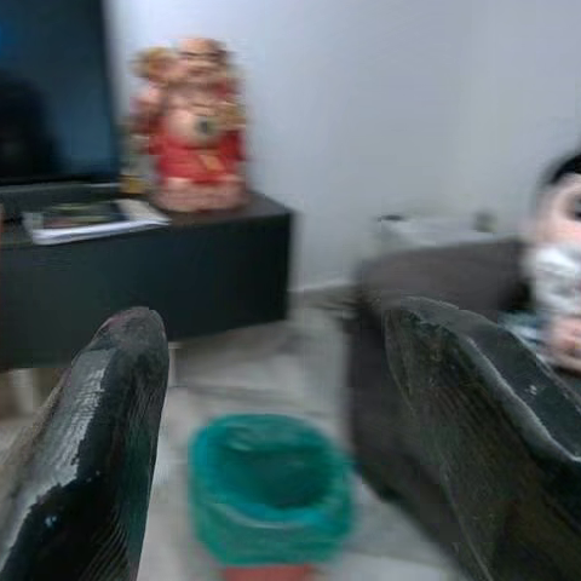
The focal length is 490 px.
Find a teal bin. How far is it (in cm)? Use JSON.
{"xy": [269, 483], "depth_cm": 97.9}
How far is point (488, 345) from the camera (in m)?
0.07
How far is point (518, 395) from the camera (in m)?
0.06
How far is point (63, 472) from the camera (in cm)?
5.6
